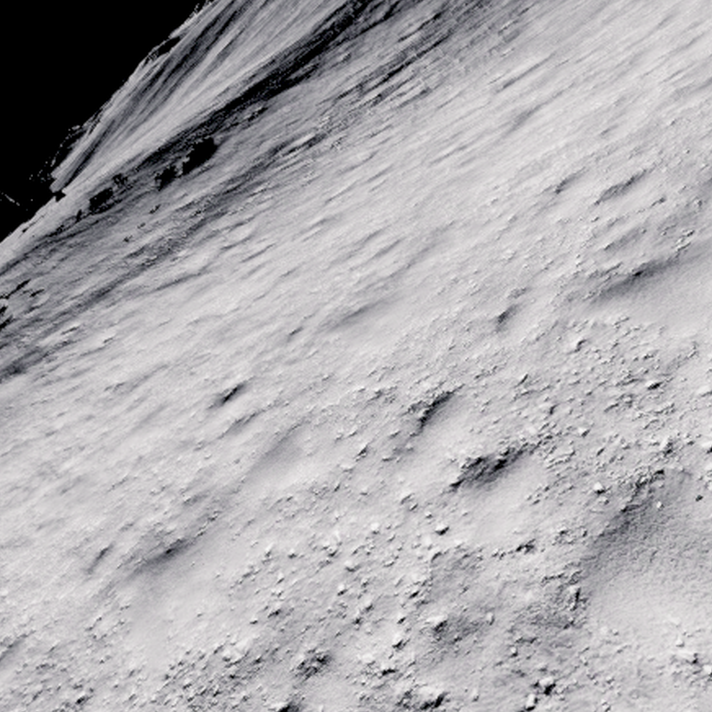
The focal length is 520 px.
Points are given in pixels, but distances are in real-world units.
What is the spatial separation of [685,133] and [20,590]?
1069 cm

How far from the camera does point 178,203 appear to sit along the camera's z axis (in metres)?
25.6

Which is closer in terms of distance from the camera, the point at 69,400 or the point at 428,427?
the point at 428,427

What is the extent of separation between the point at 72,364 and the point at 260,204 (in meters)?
8.49

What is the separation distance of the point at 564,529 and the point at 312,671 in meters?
2.08

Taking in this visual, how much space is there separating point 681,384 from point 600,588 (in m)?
1.65

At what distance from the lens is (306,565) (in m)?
4.84

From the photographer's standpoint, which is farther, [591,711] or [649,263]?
[649,263]

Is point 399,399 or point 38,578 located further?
point 38,578

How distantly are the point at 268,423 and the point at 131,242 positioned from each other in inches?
809

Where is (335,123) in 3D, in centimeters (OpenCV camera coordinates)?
(-93, -1036, 2221)

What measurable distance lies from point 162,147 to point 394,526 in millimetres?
38724

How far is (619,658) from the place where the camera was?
10.0 feet

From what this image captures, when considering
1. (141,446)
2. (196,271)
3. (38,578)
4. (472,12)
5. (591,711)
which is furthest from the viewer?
(472,12)

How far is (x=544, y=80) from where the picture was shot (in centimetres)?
1177

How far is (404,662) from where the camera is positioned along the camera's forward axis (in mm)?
3713

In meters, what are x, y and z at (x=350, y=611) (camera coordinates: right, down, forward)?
(-0.06, 1.94, 4.23)

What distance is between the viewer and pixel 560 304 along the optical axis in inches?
216

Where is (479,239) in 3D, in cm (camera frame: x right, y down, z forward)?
(182, -176, 772)

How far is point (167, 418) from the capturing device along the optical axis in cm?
910

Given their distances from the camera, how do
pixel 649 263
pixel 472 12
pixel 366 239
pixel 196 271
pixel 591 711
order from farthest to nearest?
pixel 472 12 > pixel 196 271 > pixel 366 239 > pixel 649 263 > pixel 591 711

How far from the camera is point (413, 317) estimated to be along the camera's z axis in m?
7.11

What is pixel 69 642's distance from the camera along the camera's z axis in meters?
5.96
